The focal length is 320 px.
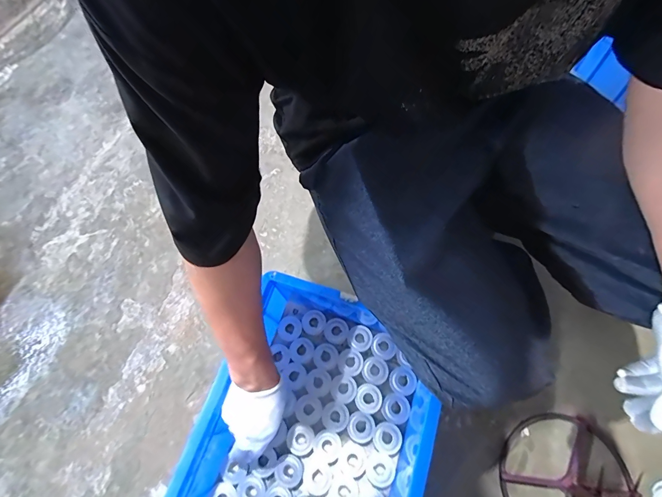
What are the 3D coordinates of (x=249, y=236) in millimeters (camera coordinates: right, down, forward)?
(-93, -14, 370)

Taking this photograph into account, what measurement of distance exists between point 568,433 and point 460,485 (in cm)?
19.6

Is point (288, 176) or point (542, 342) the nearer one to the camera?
point (542, 342)

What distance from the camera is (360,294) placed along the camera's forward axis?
378mm

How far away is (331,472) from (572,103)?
599mm

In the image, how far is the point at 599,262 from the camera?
1.203ft

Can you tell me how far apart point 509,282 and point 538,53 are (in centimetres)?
22.5

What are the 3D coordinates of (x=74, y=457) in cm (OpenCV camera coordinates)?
(-44.4, 36.1, 56.0)

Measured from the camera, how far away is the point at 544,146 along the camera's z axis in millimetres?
376

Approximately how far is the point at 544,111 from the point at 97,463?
84.7cm

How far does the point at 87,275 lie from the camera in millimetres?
692

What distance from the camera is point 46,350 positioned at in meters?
0.64

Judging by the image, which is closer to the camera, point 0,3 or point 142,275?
point 142,275

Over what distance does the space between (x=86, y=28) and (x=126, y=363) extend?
3.514 feet

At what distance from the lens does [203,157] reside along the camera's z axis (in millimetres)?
260

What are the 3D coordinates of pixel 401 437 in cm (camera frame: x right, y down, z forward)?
(11.3, 30.2, 51.8)

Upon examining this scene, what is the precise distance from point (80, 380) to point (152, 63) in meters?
0.66

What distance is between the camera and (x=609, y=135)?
0.35 meters

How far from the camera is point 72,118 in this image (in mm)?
877

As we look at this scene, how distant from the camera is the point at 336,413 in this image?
21.42 inches

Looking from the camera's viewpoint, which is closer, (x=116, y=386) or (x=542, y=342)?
(x=542, y=342)

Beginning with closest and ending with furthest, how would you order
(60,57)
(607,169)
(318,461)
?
(607,169)
(318,461)
(60,57)

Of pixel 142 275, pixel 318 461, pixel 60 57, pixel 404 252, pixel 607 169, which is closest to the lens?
pixel 404 252
